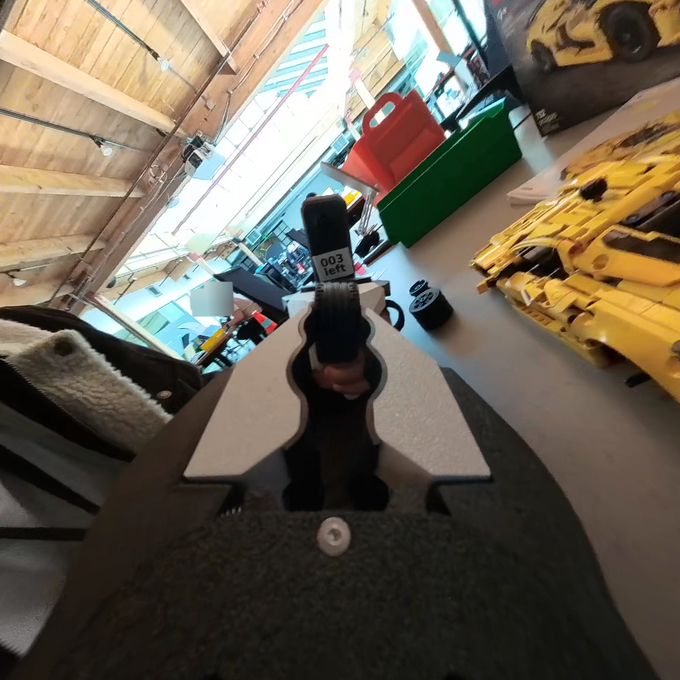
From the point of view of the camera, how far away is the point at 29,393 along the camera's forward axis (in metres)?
0.252

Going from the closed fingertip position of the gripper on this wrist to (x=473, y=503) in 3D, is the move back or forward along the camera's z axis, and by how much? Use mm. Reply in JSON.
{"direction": "back", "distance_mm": 94}

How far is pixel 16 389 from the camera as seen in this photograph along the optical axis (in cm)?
24.9

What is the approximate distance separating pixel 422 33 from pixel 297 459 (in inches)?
253.42

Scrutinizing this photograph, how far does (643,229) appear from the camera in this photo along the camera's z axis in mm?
143

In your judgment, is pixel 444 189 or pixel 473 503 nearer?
pixel 473 503

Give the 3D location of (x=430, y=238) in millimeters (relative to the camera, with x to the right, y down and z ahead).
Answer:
(184, -207, 583)

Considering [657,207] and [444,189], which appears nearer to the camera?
[657,207]

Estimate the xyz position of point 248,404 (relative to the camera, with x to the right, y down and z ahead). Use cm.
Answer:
(-2.6, 1.8, 8.1)

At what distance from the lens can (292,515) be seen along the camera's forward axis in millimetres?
53

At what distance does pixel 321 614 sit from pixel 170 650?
0.067 ft

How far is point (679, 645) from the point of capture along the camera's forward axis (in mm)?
94

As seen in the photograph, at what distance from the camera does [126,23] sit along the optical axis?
111.73 inches

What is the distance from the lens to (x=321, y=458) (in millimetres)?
264

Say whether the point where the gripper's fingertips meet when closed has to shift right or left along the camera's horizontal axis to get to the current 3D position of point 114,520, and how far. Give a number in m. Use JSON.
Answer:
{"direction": "left", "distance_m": 0.043}

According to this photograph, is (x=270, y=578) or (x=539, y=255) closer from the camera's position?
(x=270, y=578)

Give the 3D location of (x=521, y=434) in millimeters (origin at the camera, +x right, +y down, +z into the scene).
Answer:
(114, 59, 179)

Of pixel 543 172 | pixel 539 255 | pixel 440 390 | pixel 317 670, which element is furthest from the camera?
pixel 543 172

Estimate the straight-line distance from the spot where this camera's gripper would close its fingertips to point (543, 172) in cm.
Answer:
44.8

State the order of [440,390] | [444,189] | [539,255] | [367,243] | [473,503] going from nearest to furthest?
[473,503]
[440,390]
[539,255]
[444,189]
[367,243]

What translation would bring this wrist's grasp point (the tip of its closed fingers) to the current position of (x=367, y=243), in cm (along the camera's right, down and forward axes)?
(8.8, -29.5, 76.2)

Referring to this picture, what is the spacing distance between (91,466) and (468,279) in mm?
447

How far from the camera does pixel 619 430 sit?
0.477 feet

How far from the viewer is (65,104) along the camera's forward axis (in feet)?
9.819

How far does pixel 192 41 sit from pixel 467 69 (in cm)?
341.3

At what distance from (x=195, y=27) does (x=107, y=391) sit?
5198mm

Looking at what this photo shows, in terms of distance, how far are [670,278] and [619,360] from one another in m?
0.063
